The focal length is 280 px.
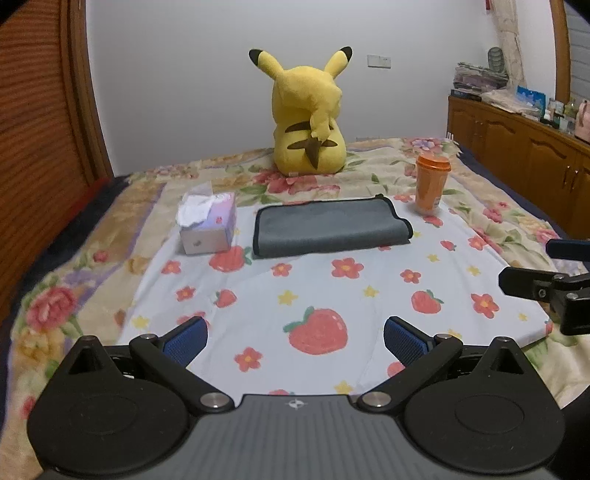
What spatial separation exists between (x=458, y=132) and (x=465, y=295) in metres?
1.84

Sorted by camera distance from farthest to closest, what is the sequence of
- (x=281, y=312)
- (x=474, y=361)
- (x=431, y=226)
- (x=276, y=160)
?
(x=276, y=160)
(x=431, y=226)
(x=281, y=312)
(x=474, y=361)

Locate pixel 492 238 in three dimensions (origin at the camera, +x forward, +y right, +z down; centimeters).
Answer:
(53.6, 46.6, -4.2)

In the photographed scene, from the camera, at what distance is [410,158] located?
3.178 feet

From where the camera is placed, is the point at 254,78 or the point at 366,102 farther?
the point at 366,102

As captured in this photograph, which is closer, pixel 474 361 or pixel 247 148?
pixel 474 361

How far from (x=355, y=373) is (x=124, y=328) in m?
0.34

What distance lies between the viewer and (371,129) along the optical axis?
1.76 meters

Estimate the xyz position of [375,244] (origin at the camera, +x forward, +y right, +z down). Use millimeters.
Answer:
(497, 143, -21)

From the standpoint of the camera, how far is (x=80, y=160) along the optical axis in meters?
0.68

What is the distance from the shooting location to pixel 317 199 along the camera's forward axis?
2.329ft

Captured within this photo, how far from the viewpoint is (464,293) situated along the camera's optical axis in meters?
0.38

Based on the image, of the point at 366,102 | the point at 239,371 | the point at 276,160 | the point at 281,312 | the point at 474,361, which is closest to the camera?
the point at 474,361

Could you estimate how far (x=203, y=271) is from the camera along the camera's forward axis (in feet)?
1.52

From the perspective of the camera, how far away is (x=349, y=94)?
1.60 metres

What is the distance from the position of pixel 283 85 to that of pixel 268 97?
1.02m

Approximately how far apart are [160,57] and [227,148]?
32.56 inches

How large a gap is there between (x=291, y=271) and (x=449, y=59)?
2.09 m

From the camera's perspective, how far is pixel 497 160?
4.262 ft

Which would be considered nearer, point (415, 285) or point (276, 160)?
point (415, 285)

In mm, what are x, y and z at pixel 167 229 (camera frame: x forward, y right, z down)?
(620, -320, -64)

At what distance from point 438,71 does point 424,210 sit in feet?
5.59

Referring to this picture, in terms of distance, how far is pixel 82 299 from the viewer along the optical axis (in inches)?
15.31
